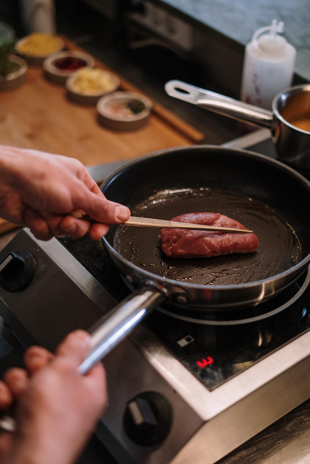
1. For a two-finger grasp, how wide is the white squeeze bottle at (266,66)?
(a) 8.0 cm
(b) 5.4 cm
(a) 8.0 cm
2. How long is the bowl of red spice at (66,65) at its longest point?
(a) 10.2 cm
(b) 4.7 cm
(a) 10.2 cm
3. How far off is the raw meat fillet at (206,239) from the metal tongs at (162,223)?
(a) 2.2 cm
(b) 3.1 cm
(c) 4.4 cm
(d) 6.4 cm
(d) 6.4 cm
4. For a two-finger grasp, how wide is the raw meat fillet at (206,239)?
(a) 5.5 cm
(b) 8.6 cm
(a) 5.5 cm
